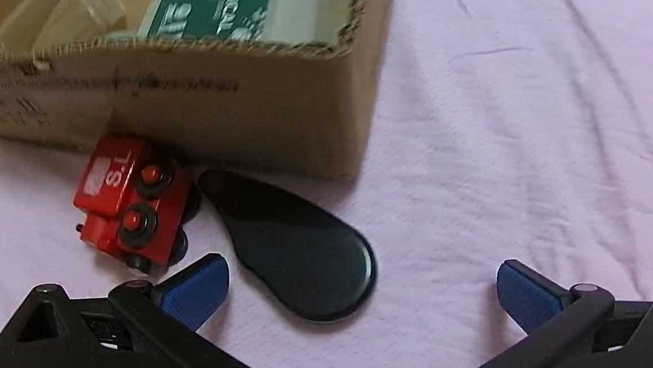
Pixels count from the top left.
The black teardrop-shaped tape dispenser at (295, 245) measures 1.4 in across.
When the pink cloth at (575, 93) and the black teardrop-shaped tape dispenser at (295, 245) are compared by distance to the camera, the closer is the black teardrop-shaped tape dispenser.
